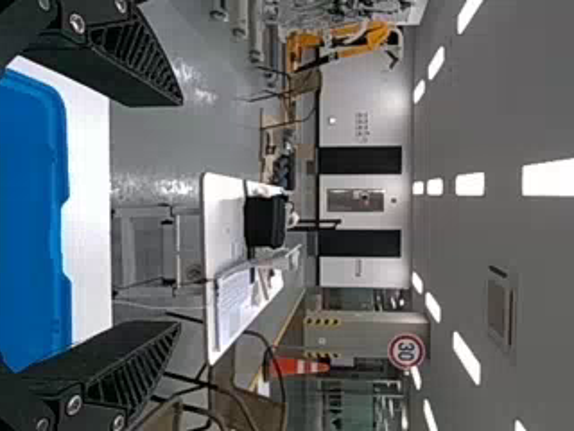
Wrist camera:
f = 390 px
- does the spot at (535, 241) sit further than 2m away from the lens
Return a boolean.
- true
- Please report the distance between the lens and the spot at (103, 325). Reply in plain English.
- I'd say 0.63m.
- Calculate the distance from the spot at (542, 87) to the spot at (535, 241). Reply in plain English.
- 1.30m
